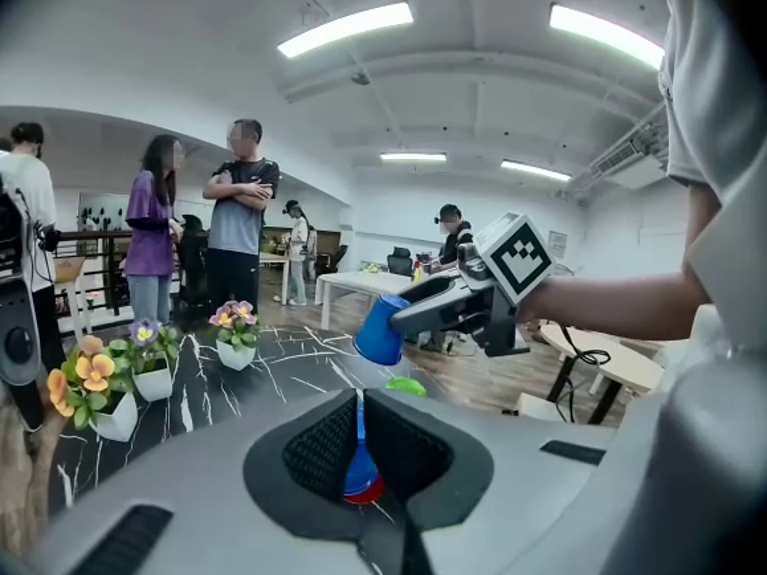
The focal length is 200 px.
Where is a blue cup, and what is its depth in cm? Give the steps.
Location: (376, 342)
Edges: (374, 362), (386, 294)
Size in the image = √((386 - 374)² + (362 - 294)²) = 69 px
True size ≈ 8.4 cm
Distance from the camera = focal length · true size / size in the image = 200 · 8.4 / 69 = 24.3 cm
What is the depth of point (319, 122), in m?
3.225
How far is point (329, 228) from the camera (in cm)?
514.6
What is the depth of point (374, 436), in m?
0.092
